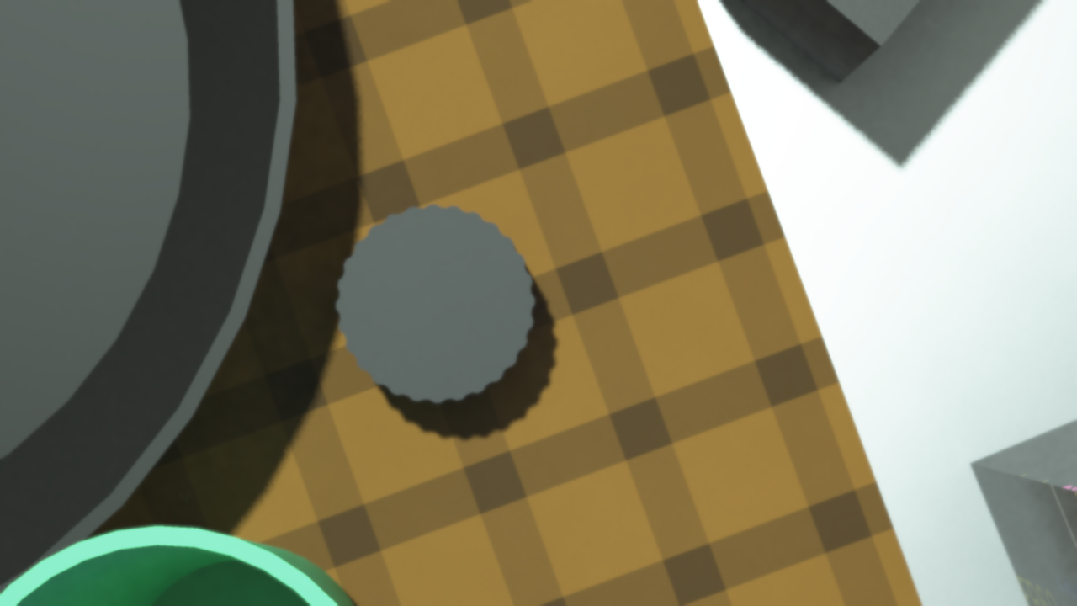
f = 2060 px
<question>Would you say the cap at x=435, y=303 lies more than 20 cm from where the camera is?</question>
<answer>Yep</answer>
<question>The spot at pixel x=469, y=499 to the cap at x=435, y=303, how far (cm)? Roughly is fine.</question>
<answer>5 cm</answer>
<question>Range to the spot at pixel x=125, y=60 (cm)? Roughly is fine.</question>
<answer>43 cm</answer>
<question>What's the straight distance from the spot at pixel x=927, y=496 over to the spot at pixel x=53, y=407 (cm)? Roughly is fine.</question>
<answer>18 cm</answer>
